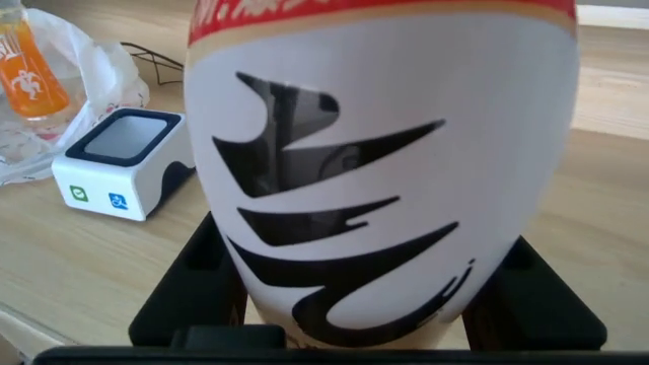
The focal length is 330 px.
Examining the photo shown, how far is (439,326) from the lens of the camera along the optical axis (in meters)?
0.080

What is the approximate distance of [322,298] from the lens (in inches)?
2.73

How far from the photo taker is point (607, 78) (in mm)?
408

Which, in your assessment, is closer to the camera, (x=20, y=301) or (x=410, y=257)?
(x=410, y=257)

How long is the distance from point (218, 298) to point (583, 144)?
48.4 cm

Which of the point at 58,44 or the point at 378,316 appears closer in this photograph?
the point at 378,316

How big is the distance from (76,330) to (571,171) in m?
0.485

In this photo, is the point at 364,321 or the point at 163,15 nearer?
the point at 364,321

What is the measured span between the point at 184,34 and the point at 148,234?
0.496 metres

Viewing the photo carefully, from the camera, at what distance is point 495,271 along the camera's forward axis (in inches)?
3.08

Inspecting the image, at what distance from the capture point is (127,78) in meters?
0.475

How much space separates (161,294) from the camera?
0.241 ft

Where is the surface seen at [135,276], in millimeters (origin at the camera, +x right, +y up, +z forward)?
(-152, -76, 270)

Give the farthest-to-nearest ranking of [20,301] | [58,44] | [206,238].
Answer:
[58,44] → [20,301] → [206,238]

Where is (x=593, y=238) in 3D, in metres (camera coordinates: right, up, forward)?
(0.244, -0.049, 0.291)

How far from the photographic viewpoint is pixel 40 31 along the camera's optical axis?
0.444 meters

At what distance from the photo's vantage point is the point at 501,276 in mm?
77

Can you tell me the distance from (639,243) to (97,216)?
0.497 meters

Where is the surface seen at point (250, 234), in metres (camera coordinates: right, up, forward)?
(-0.014, -0.010, 0.067)

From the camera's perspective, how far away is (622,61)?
0.393m

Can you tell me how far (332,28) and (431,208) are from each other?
0.034 m

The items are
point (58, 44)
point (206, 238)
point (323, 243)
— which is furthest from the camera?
point (58, 44)
